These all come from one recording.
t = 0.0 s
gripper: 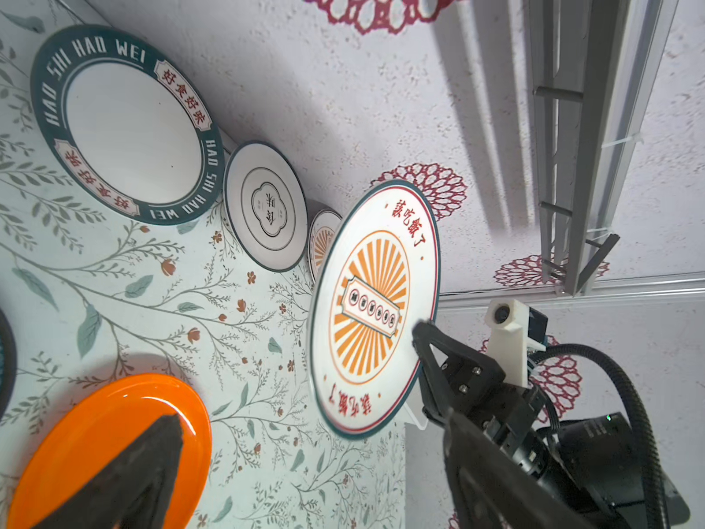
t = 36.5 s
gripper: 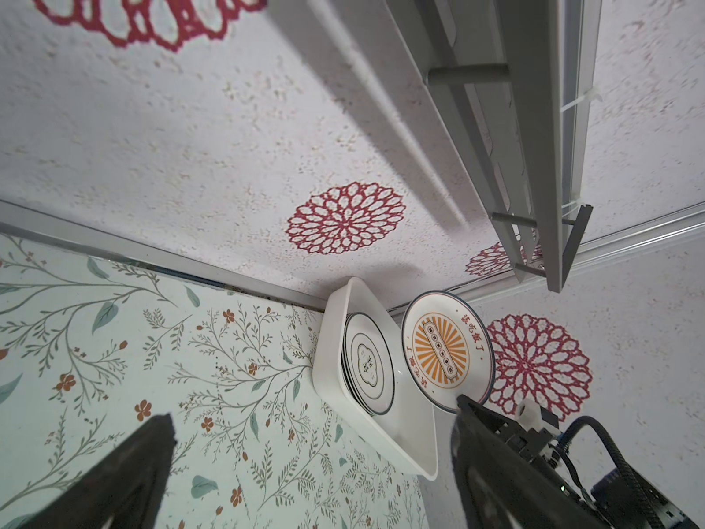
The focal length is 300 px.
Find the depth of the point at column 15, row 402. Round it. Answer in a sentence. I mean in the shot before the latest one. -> The range from the camera to the point at column 15, row 402 is 18 centimeters.
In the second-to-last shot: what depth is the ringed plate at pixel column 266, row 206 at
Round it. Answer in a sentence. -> The camera's distance to the ringed plate at pixel column 266, row 206 comes out to 42 centimeters.
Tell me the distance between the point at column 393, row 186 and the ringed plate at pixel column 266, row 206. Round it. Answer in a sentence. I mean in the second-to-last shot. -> Measured in 3D, the distance from the point at column 393, row 186 to the ringed plate at pixel column 266, row 206 is 27 centimeters.
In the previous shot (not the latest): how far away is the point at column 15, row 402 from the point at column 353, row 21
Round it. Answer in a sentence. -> The distance from the point at column 353, row 21 to the point at column 15, row 402 is 42 centimeters.
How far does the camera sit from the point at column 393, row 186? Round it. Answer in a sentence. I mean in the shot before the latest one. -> Looking through the camera, the point at column 393, row 186 is about 21 centimeters away.
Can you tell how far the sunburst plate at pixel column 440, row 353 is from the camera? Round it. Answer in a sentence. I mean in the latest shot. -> The camera's distance to the sunburst plate at pixel column 440, row 353 comes out to 51 centimeters.
